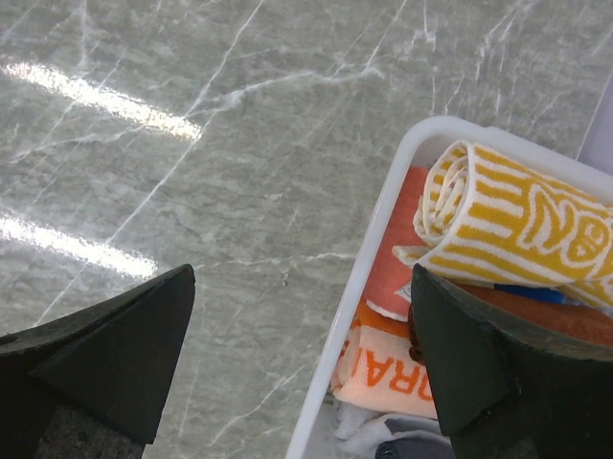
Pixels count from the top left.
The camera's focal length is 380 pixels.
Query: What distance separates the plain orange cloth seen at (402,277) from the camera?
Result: Roughly 32.3 cm.
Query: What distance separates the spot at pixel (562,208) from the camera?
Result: Roughly 25.9 cm.
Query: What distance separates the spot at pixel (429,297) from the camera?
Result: Roughly 12.6 cm.
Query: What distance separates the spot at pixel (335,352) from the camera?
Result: Roughly 29.8 cm.
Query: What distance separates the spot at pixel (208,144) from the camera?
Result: Roughly 36.7 cm.
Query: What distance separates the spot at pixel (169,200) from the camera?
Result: Roughly 36.9 cm.
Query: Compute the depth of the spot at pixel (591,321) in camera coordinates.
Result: Maybe 29.9 cm.
